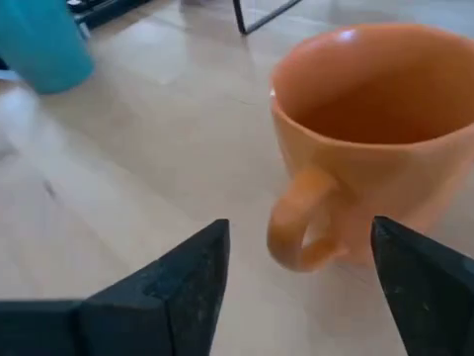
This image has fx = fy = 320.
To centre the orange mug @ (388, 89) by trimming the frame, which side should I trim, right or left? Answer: Left.
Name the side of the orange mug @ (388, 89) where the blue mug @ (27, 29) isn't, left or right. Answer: Right.
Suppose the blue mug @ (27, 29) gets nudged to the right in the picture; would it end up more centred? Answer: Yes.
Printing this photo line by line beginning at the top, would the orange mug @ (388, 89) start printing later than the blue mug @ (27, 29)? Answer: Yes.
